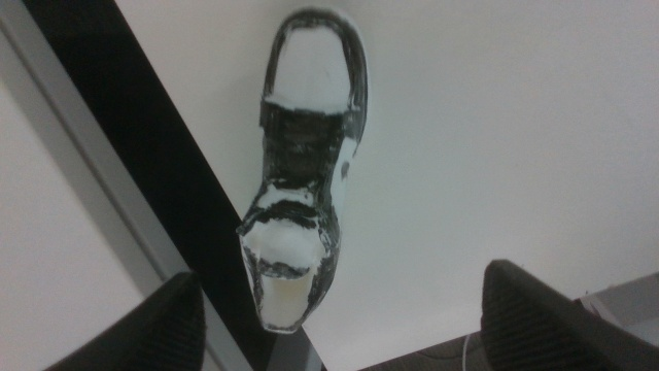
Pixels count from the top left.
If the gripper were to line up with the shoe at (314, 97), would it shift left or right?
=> Left.
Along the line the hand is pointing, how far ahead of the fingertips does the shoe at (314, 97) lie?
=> 0.107 m.
